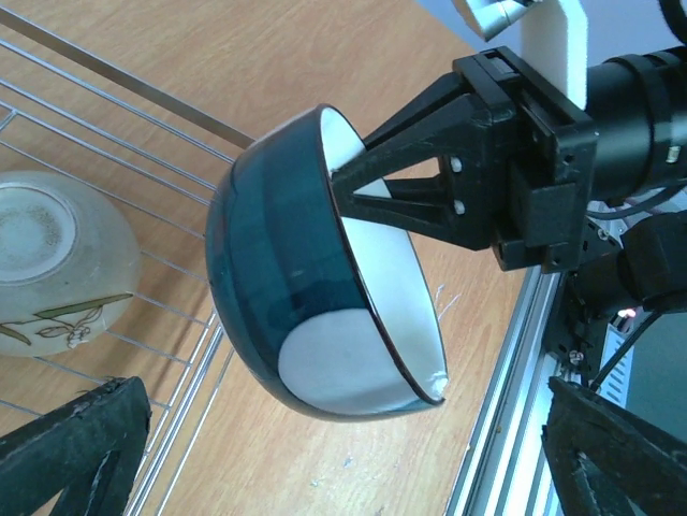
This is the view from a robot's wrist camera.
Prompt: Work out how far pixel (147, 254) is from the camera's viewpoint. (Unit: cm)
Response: 32.6

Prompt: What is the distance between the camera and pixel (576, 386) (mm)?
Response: 88

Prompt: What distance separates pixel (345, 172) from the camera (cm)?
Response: 18.6

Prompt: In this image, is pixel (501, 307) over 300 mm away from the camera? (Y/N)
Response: Y

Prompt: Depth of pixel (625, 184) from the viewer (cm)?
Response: 16.8

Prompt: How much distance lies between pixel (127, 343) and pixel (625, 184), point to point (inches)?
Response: 12.4

